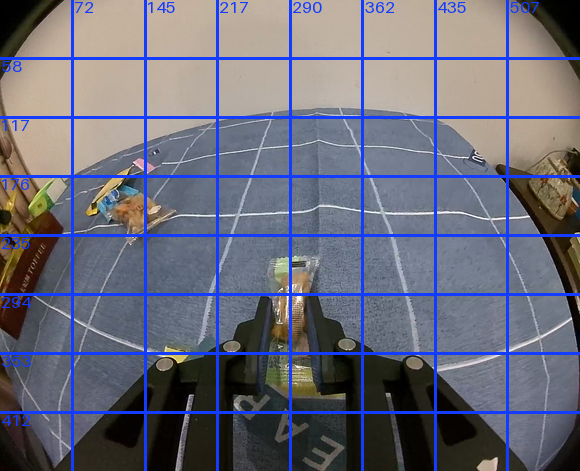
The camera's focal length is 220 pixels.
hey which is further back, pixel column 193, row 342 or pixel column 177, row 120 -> Probably pixel column 177, row 120.
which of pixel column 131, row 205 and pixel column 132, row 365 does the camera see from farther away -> Pixel column 131, row 205.
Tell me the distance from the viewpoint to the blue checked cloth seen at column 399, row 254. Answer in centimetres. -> 14.5 cm from the camera.
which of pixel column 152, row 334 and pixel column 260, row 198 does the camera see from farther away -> It would be pixel column 260, row 198.
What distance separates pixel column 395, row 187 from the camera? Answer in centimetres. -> That's 19.3 cm.
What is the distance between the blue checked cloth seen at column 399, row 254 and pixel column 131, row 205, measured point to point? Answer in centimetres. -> It comes to 26.3 cm.
